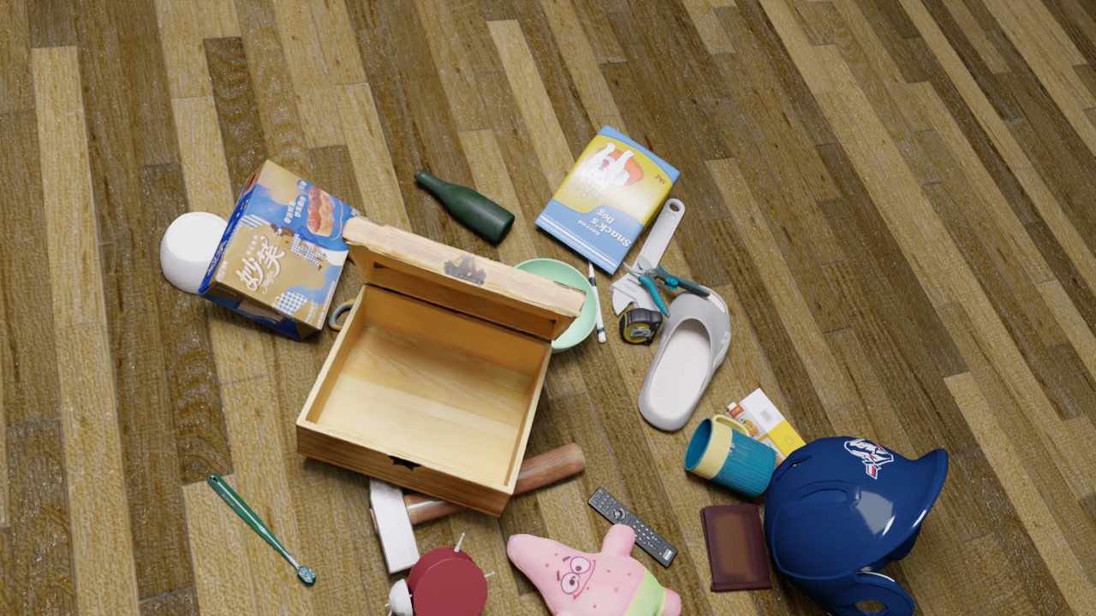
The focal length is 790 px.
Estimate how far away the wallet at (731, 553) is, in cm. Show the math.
Opposite edges: (729, 505), (742, 590)
Physical span parallel to the image plane ≈ 12.2 cm
Apparent span = √((742 − 729)² + (590 − 505)²) = 86 px
Distance = focal length × physical span / apparent span = 790 × 12.2 / 86 = 112.1 cm
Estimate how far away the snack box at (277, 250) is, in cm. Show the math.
Opposite edges: (316, 186), (253, 320)
Physical span parallel to the image plane ≈ 20.8 cm
Apparent span = √((316 − 253)² + (320 − 186)²) = 148 px
Distance = focal length × physical span / apparent span = 790 × 20.8 / 148 = 111.0 cm
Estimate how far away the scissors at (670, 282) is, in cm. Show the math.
Opposite edges: (635, 264), (706, 297)
Physical span parallel to the image plane ≈ 12.3 cm
Apparent span = √((706 − 635)² + (297 − 264)²) = 78 px
Distance = focal length × physical span / apparent span = 790 × 12.3 / 78 = 124.6 cm
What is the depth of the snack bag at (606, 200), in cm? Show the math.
Opposite edges: (645, 148), (573, 249)
Physical span parallel to the image plane ≈ 20.5 cm
Apparent span = √((645 − 573)² + (249 − 148)²) = 124 px
Distance = focal length × physical span / apparent span = 790 × 20.5 / 124 = 130.6 cm
